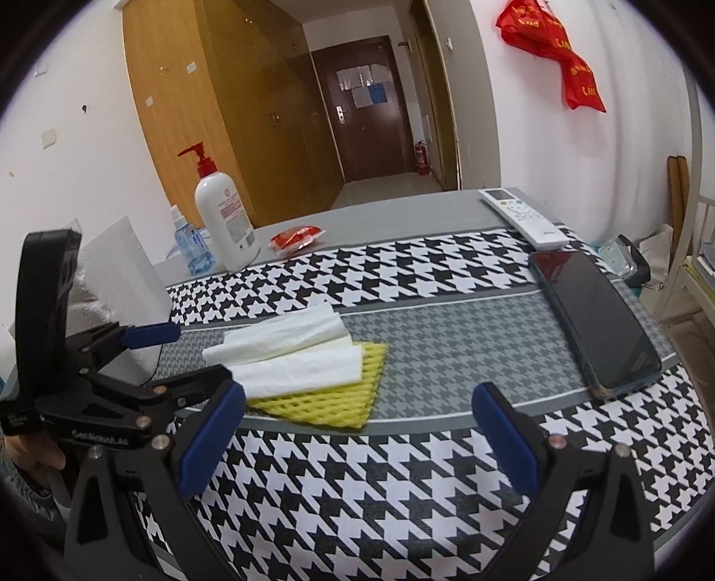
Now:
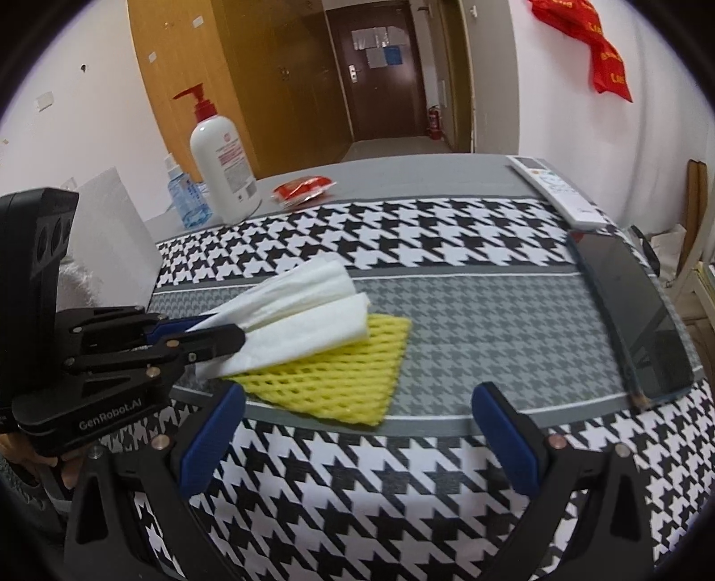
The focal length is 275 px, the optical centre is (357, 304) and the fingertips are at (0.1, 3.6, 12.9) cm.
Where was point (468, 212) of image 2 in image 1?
[441, 249]
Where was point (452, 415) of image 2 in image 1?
[422, 416]
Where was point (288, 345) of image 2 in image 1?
[296, 381]
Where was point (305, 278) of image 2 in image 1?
[305, 322]
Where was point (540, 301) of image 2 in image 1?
[501, 319]
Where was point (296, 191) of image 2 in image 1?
[290, 240]
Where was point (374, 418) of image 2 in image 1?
[358, 422]
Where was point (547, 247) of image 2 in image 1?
[510, 271]
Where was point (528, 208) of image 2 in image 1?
[496, 238]
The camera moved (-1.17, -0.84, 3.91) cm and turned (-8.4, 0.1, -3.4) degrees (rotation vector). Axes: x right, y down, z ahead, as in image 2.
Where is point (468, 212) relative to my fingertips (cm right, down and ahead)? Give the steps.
Same point in image 1: (441, 249)
Lens distortion: too large to triangulate
Depth ~ 24.4 cm
Right of the camera ~ 10.9 cm
Down from the camera ~ -9.0 cm
Offset = (right, down, depth) - fingertips = (10.9, -9.0, 24.4) - (0.1, 3.6, 12.9) = (10.8, -12.6, 11.5) cm
Between the fingers? no
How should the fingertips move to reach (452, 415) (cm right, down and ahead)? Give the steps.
Same point in image 1: (422, 416)
Lens distortion: large, but it has little effect on this depth
With the camera's turn undone = (422, 416) rotated by (8.4, -0.1, 3.4) degrees = (413, 375)
Disparity in y = 375 - 415 = -40 px
Pixels from centre = 375 - 304 = 71 px
Depth = (focal length * move down - pixels from centre * move ahead) / disparity = (275 * (-0.84) - 71 * 3.91) / (-40) = (-231 - 277.61) / (-40) = -508.61 / (-40) = 12.7 cm
Right of the camera ~ 4.9 cm
Down from the camera ~ 5.7 cm
Offset = (right, down, depth) - fingertips = (4.9, 5.7, 12.7) - (0.1, 3.6, 12.9) = (4.8, 2.1, -0.2) cm
Between the fingers? no
